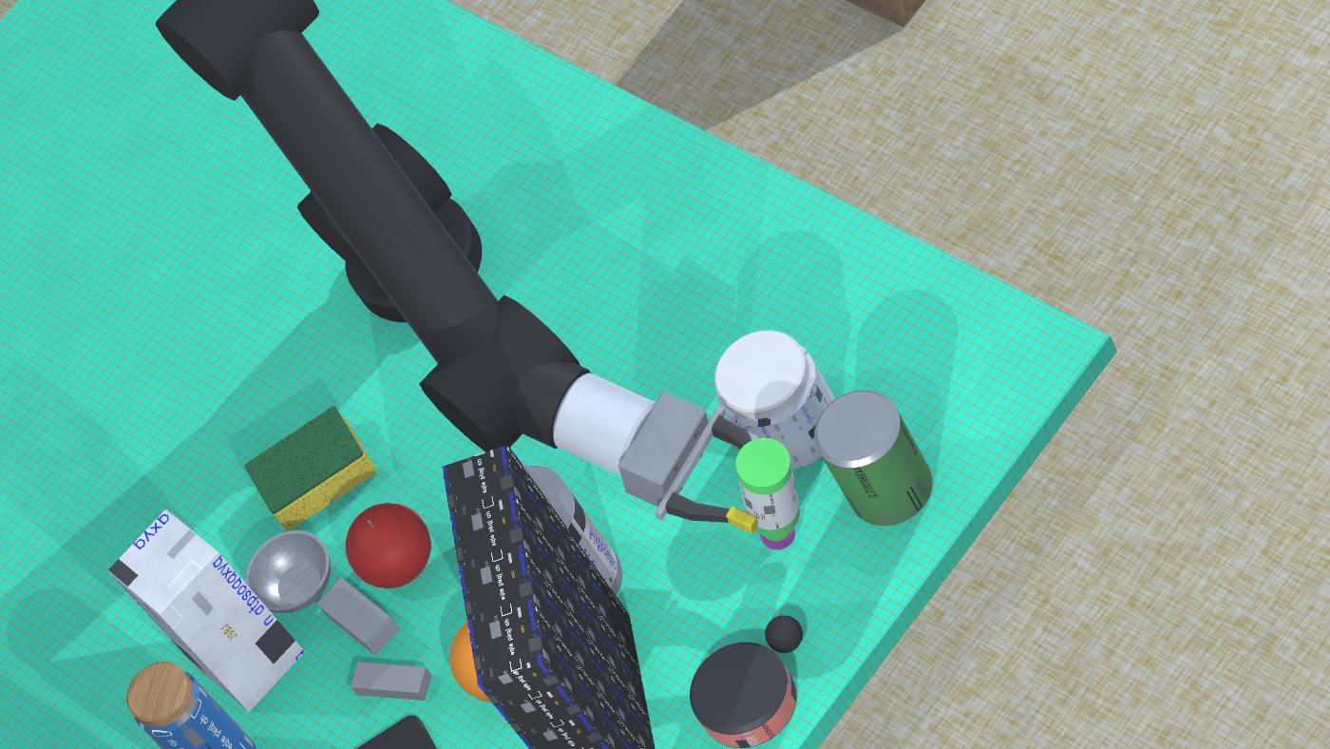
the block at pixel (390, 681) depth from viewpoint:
11.4 feet
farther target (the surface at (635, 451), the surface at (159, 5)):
the surface at (159, 5)
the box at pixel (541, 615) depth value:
10.3 feet
